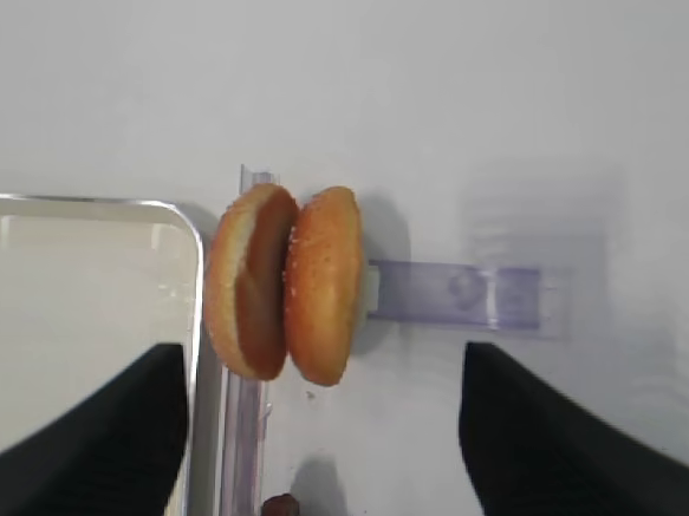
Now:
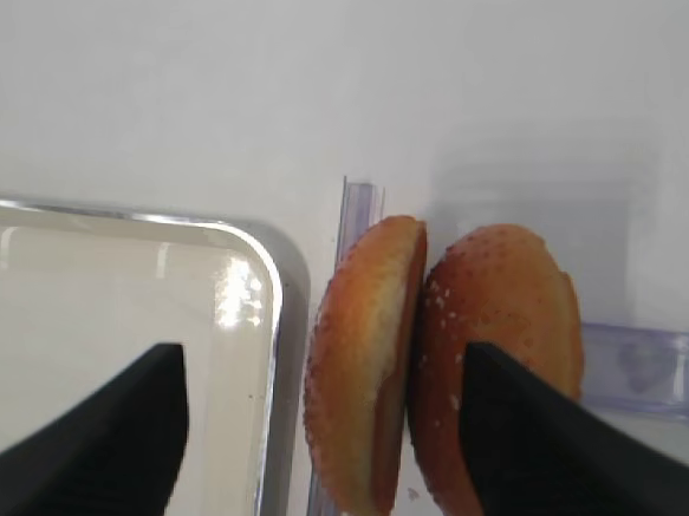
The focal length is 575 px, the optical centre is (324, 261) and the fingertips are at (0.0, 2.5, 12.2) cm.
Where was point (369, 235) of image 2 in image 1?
[242, 194]
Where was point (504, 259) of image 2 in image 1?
[322, 203]
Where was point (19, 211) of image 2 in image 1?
[11, 201]
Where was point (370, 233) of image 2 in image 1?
[244, 192]
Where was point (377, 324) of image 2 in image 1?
[235, 240]
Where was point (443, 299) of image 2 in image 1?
[291, 233]
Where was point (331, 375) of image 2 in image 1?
[211, 274]
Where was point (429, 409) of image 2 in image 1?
[284, 302]
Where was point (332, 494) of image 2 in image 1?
[216, 347]
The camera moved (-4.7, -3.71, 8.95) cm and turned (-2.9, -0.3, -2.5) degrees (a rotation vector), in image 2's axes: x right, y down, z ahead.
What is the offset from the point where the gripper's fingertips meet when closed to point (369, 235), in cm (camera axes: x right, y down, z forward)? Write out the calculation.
Same point in image 1: (242, 194)
Lens distortion: small
With the camera's turn undone = (242, 194) rotated by (2.9, 0.3, 2.5) degrees = (248, 161)
Parallax in x = 248 - 369 = -121 px
Pixels from centre = 248 - 324 = -76 px
Depth = (focal length * move right - pixels from centre * move ahead) / parallax = (575 * (-4.7) - (-76) * 8.95) / (-121) = (-2702.5 - (-680.2)) / (-121) = -2022.3 / (-121) = 16.7 cm
Right of the camera = (x - centre x) * depth / focal length = (369 - 324) * 16.7 / 575 = 1.3 cm
Down from the camera = (y - centre y) * depth / focal length = (235 - 261) * 16.7 / 575 = -0.8 cm
From the fingertips = (right, down, depth) - fingertips = (1.3, -0.8, 16.7) - (0.0, 2.5, 12.2) = (1.3, -3.3, 4.5) cm
Between the fingers? no
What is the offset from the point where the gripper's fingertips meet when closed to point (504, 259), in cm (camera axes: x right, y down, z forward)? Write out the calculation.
Same point in image 1: (322, 203)
Lens distortion: small
With the camera's turn undone = (322, 203) rotated by (2.9, 0.3, 2.5) degrees = (328, 173)
Parallax in x = 328 - 504 = -176 px
Pixels from centre = 328 - 324 = 4 px
Depth = (focal length * move right - pixels from centre * move ahead) / parallax = (575 * (-4.7) - 4 * 8.95) / (-176) = (-2702.5 - 35.8) / (-176) = -2738.3 / (-176) = 15.6 cm
Right of the camera = (x - centre x) * depth / focal length = (504 - 324) * 15.6 / 575 = 4.9 cm
Down from the camera = (y - centre y) * depth / focal length = (259 - 261) * 15.6 / 575 = -0.1 cm
From the fingertips = (right, down, depth) - fingertips = (4.9, -0.1, 15.6) - (0.0, 2.5, 12.2) = (4.9, -2.6, 3.4) cm
Between the fingers? no
